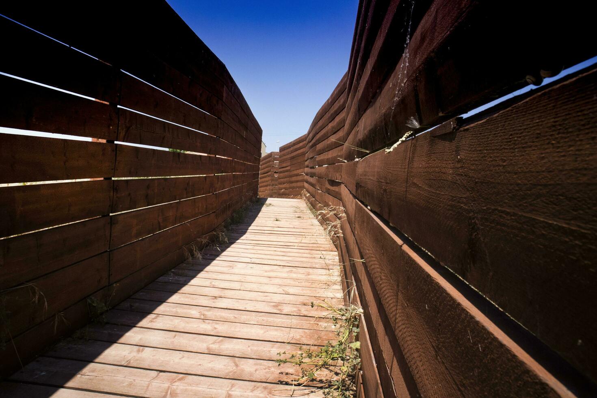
**Question:** Determine the distance from pixel column 64, row 226 to the horizontal wooden plank at column 183, row 341. Report lengths in metres. Round it. Digits only.
**Answer:** 0.8

**Question:** Tell me how far into the scene the horizontal wooden plank at column 183, row 341 sits, measured from the camera. Report lengths in metres. Round it. Digits only.
**Answer:** 1.8

**Question:** closest to cam between pixel column 20, row 170 and pixel column 596, row 218?
**Answer:** pixel column 596, row 218

**Question:** How far away does pixel column 70, row 241 sit from the point where this was shot? Report lengths in metres. Round it. Digits only.
**Answer:** 1.7

**Question:** Where along the depth axis is pixel column 64, row 226, counting from the camera? Report lengths in metres. Round it. Digits only.
**Answer:** 1.7

**Question:** Distance, pixel column 70, row 241 to pixel column 596, row 218? Report lengths in metres. Round it. Digits only.
**Answer:** 2.0

